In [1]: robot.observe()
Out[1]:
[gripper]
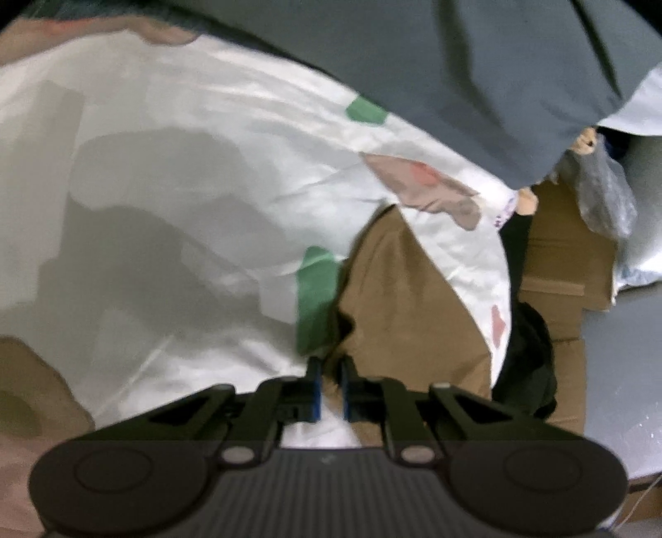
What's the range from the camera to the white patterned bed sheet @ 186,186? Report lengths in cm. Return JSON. {"estimate_cm": 13.8}
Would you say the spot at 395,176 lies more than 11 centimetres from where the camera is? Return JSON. {"estimate": true}
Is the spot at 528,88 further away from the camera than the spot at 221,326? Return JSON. {"estimate": true}
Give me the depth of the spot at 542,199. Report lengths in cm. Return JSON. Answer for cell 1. {"estimate_cm": 52.5}
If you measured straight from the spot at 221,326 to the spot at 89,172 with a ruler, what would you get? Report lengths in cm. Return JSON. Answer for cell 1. {"estimate_cm": 9.9}
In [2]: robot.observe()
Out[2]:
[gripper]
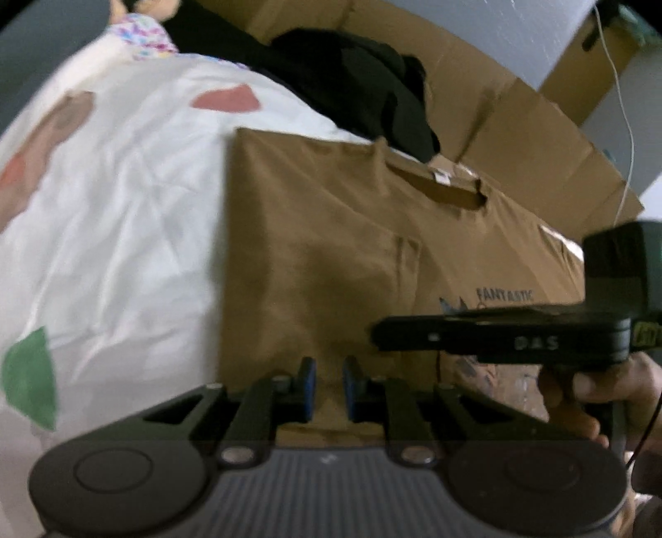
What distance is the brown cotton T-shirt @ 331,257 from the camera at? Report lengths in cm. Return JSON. {"estimate_cm": 23.3}
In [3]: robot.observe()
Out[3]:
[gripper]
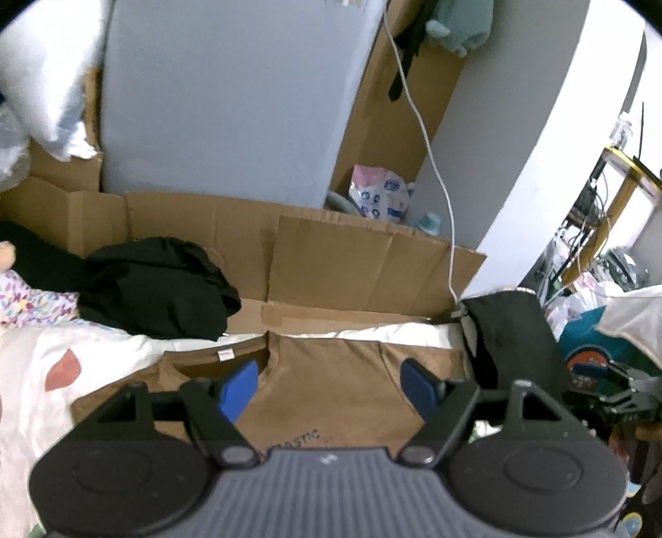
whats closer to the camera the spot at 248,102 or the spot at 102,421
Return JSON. {"estimate": "spot at 102,421"}
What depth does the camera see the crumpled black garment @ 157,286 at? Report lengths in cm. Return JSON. {"estimate_cm": 44.6}
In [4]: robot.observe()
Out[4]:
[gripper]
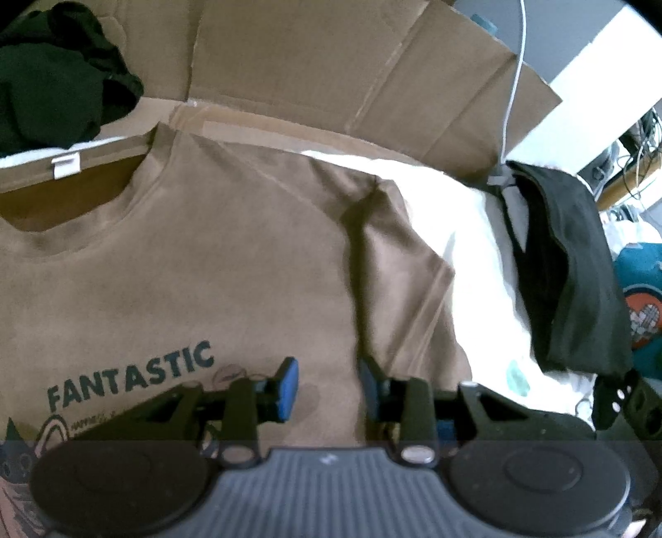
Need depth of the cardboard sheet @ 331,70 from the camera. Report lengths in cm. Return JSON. {"estimate_cm": 27.6}
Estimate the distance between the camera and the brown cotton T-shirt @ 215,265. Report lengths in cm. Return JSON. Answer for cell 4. {"estimate_cm": 19.6}
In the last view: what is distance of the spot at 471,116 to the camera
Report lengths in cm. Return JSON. {"estimate_cm": 32.0}
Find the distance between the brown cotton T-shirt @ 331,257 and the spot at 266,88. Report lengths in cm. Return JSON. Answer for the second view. {"estimate_cm": 21.8}
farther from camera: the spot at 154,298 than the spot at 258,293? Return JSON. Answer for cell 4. {"estimate": false}
